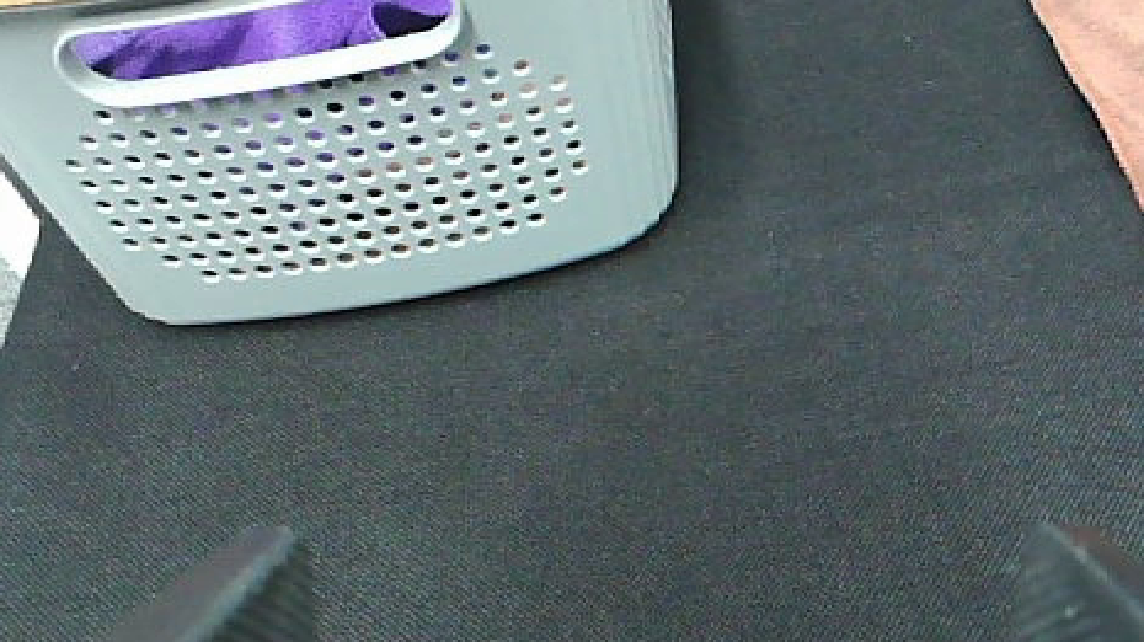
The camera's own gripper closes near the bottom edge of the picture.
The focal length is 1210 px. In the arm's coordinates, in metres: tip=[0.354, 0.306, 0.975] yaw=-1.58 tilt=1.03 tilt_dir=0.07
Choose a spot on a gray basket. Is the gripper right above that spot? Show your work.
Gray basket: at (495, 146)
Going straight down, the gripper lands: below the image
Gap right in the image ~ -0.075 m
Gap up in the image ~ 0.245 m
Image right, in the arm's axes = (cos(yaw), sin(yaw)) = (cos(-1.58), sin(-1.58)) = (-0.009, -1.000)
Image up, in the arm's axes = (-sin(yaw), cos(yaw)) = (1.000, -0.009)
Move = gap right * image right + gap up * image up = -0.075 * (-0.009, -1.000) + 0.245 * (1.000, -0.009) = (0.246, 0.073) m
New position = tip + move = (0.354, 0.306) + (0.246, 0.073) = (0.600, 0.379) m
Distance to move = sqrt(0.246**2 + 0.073**2) = 0.257 m
Lined up (within 0.02 m)? 0.257 >= 0.02, so no
